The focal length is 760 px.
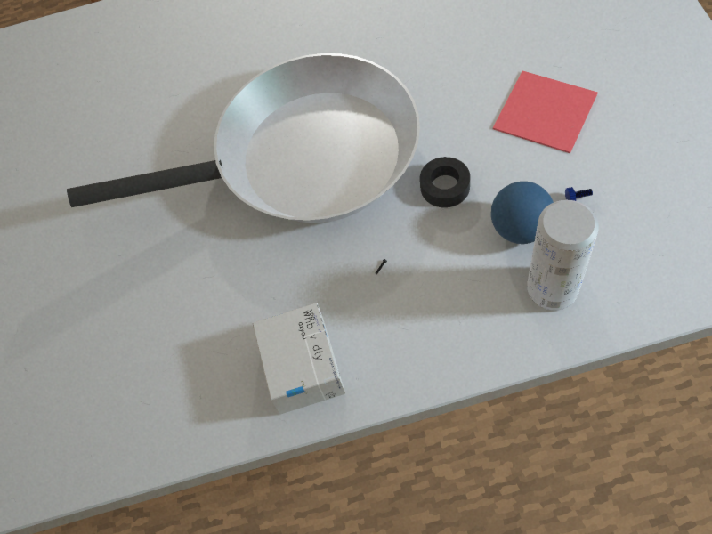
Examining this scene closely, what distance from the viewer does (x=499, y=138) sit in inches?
35.43

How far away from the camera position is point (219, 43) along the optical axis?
3.371 ft

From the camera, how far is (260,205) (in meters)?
0.86

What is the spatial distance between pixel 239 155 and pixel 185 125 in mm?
100

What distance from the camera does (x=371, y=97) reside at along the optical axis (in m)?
0.94

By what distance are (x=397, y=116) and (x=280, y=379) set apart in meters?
0.36

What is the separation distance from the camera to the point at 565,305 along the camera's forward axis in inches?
30.66

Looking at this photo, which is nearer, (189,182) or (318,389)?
(318,389)

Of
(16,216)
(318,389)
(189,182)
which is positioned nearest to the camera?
(318,389)

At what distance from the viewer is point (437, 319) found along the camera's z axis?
800 mm

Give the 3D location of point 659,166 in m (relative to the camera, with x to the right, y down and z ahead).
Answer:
(0.341, -0.112, 0.856)

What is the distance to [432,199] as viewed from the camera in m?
0.86

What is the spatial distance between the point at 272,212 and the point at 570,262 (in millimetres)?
330

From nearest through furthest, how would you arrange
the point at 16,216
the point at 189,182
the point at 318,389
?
the point at 318,389 < the point at 189,182 < the point at 16,216

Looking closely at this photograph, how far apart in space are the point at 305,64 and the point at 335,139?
10.4cm

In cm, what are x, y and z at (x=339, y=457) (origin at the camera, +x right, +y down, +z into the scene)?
(-3.5, 40.4, 162.2)

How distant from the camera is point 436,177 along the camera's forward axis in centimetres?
88.3

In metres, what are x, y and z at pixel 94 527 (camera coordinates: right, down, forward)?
(-0.552, 0.550, 1.612)

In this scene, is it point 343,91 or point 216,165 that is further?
point 343,91

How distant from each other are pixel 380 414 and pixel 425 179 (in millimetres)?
272

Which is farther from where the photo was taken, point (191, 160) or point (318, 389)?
point (191, 160)

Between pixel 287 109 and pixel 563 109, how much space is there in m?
0.34

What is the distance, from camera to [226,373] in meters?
0.80
